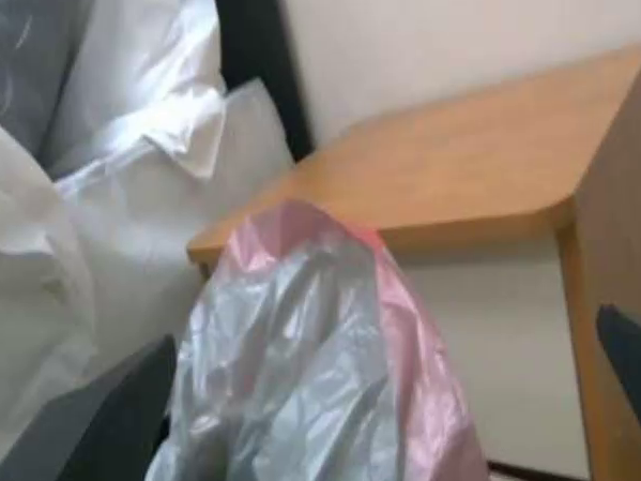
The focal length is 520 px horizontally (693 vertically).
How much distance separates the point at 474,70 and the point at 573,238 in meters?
0.383

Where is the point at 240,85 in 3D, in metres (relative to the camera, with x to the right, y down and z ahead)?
(-0.118, -0.171, 0.789)

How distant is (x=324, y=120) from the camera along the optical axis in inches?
32.44

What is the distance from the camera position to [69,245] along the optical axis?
44.5 cm

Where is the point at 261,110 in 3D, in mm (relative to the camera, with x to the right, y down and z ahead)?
(-85, -141, 778)

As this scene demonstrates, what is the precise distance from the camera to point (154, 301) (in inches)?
23.07

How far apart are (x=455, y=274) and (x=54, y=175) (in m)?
0.570

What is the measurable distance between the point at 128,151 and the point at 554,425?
1.631 ft

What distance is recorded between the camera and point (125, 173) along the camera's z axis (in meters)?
0.603

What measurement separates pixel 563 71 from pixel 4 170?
1.749 ft

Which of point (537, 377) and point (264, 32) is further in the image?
point (264, 32)

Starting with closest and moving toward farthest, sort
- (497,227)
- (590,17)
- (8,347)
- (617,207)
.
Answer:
(497,227)
(617,207)
(8,347)
(590,17)

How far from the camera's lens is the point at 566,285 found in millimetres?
318

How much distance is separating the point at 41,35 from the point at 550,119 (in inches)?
22.30

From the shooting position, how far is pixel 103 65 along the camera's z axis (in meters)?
0.685

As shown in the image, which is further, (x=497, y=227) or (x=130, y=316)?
(x=130, y=316)

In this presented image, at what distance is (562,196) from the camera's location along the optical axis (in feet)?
0.977

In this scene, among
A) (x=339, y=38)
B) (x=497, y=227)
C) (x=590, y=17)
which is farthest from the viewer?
(x=339, y=38)

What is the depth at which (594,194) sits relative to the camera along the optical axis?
0.328 meters

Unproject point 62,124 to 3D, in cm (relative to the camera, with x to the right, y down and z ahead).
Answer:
(-33.3, -11.1, 69.7)

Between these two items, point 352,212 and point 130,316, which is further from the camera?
point 130,316

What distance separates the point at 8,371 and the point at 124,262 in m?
0.160

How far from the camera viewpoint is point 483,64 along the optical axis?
2.108 ft
